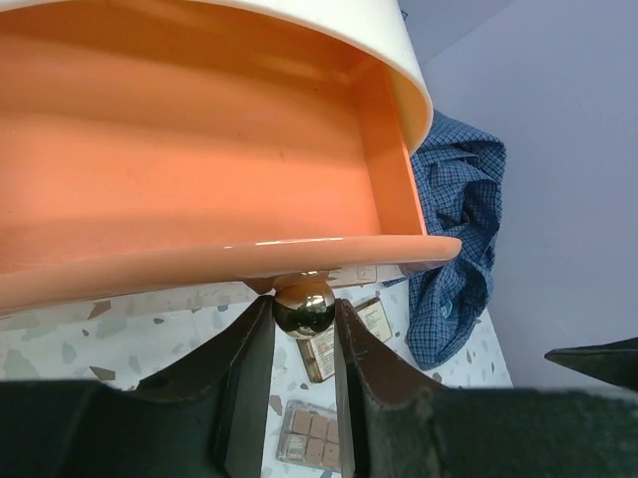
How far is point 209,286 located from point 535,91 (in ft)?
2.284

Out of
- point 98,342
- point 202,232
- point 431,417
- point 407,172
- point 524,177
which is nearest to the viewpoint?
point 431,417

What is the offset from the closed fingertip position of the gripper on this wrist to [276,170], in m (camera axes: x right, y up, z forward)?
(-0.015, 0.058, 0.036)

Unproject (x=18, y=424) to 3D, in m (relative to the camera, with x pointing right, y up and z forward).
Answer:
(-0.025, -0.015, 0.031)

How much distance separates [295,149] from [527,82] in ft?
1.952

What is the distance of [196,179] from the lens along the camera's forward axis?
0.507 feet

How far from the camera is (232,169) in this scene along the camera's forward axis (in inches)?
6.59

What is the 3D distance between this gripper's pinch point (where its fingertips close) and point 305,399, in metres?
0.261

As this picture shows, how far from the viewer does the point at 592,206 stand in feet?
1.942

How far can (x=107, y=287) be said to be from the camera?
77mm

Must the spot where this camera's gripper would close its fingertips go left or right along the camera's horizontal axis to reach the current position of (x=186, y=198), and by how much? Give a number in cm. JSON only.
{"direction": "left", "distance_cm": 4.5}

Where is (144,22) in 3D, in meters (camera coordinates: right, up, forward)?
(-0.072, 0.087, 0.153)

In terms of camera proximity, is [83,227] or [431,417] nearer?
[431,417]

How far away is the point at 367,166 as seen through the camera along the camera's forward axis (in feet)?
0.762

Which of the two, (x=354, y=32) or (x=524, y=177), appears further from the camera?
(x=524, y=177)

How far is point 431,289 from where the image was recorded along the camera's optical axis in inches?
19.94

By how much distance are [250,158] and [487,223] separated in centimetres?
48.6

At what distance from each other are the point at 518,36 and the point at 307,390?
63.8cm

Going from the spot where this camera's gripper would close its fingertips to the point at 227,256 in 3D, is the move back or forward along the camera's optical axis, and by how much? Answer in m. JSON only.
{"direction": "back", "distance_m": 0.065}

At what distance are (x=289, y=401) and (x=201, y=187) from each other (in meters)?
0.269

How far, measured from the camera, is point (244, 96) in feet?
0.599

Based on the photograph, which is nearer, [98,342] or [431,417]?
[431,417]

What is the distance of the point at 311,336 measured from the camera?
136 millimetres

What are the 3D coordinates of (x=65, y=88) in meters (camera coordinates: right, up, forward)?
(-0.088, 0.052, 0.130)

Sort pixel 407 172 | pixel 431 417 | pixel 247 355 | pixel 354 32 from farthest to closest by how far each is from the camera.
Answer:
pixel 407 172, pixel 354 32, pixel 247 355, pixel 431 417

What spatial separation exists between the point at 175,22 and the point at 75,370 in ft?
0.755

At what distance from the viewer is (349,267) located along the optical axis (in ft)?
0.354
